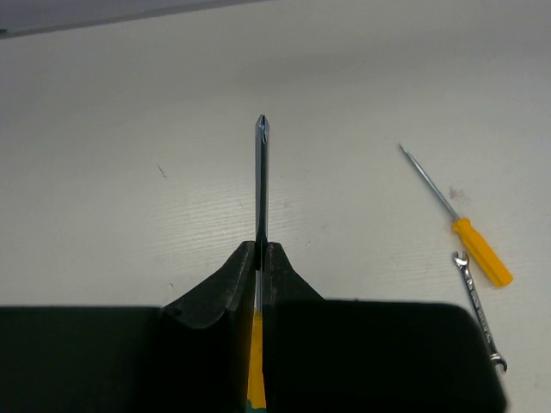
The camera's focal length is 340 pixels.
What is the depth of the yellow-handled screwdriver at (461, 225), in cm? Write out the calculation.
True span ~ 16.1 cm
Edges: (400, 143), (506, 285)
Span in the image = sqrt((506 - 400)**2 + (285 - 143)**2) = 177 px
Distance from the camera = focal length * true span / span in the image = 340 * 16.1 / 177 = 30.9 cm
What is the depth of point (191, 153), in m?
0.346
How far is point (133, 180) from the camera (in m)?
0.342
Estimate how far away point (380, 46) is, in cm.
36.5
